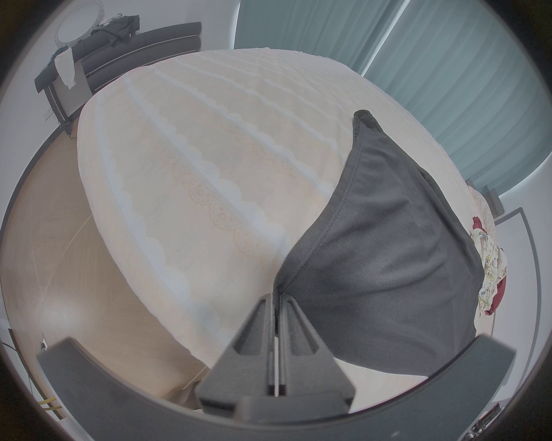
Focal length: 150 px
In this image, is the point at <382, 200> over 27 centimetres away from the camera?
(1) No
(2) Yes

(1) No

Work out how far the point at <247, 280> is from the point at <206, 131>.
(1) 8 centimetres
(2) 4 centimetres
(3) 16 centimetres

(3) 16 centimetres

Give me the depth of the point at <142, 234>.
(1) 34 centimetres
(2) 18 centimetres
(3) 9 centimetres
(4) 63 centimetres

(3) 9 centimetres

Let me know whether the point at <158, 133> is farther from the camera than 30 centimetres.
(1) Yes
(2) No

(2) No

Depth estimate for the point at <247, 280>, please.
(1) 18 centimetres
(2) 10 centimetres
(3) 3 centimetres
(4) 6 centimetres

(2) 10 centimetres

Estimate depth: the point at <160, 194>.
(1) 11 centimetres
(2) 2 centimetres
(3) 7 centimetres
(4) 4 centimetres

(1) 11 centimetres

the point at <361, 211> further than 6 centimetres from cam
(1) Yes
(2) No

(1) Yes

